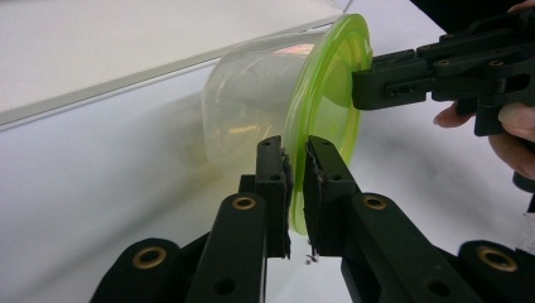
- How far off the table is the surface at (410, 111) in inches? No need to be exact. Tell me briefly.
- It's 0 inches up.
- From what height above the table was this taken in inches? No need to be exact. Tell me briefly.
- The camera is at 6 inches.
